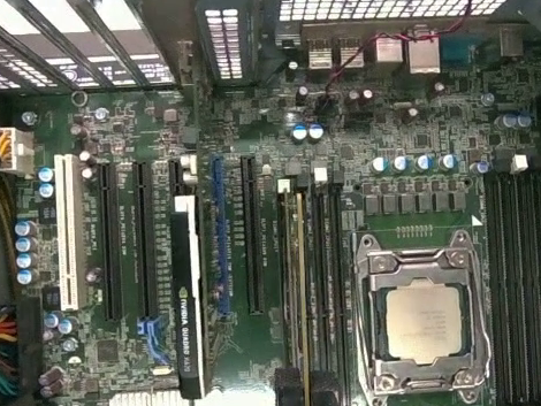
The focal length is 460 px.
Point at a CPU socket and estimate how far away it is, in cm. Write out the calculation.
Pixel: (421, 319)
Edge pixels: (416, 249), (426, 391)
Span in pixels = √((426 - 416)² + (391 - 249)²) = 142 px
True span ≈ 8.3 cm
Distance = focal length × true span / span in pixels = 460 × 8.3 / 142 = 26.9 cm
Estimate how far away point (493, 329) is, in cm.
27.0
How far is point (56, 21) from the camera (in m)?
0.179
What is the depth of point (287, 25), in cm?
23.6
